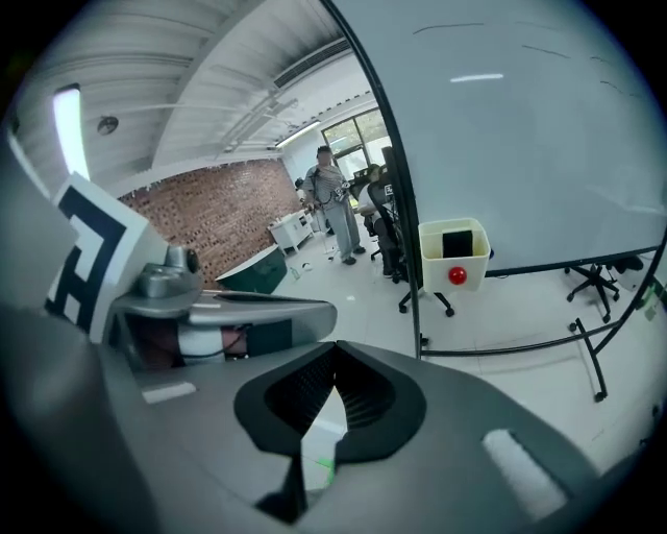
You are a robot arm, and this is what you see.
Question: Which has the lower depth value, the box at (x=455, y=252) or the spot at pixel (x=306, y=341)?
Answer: Looks like the spot at pixel (x=306, y=341).

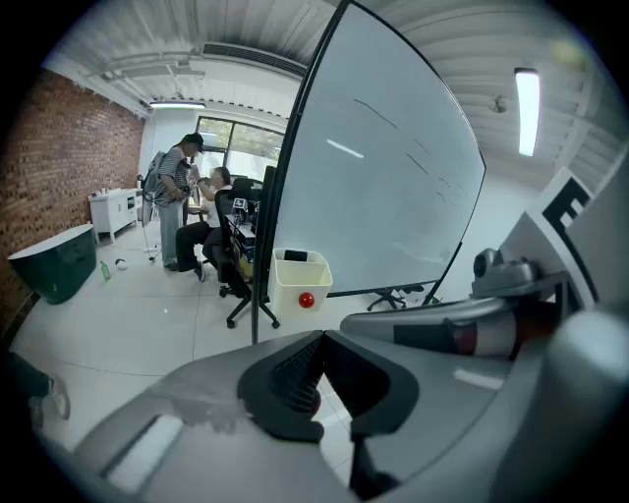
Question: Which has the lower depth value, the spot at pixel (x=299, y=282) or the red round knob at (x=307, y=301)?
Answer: Looks like the red round knob at (x=307, y=301).

